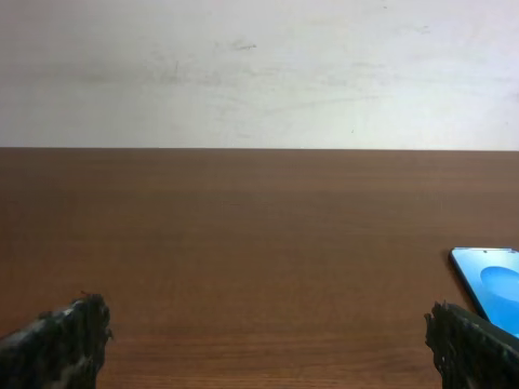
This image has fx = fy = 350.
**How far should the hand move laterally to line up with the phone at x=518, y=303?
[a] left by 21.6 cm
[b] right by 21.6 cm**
b

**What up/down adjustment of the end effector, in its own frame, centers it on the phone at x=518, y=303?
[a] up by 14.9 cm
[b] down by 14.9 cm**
b

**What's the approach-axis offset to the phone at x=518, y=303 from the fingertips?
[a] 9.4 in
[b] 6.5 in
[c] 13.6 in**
b

